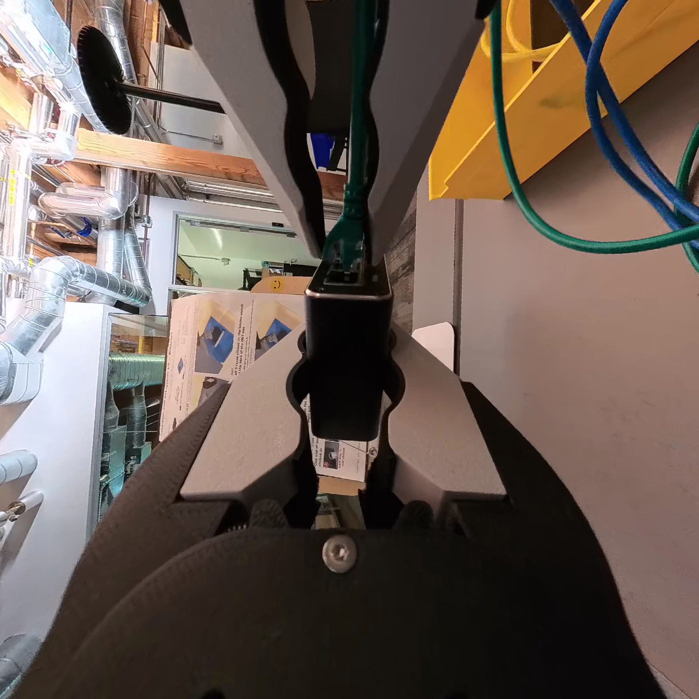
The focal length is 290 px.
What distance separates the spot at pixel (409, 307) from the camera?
238.4 centimeters.
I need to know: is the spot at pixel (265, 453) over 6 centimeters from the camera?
Yes.
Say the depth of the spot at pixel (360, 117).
8.7 centimeters.
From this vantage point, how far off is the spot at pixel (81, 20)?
286.9 centimeters.
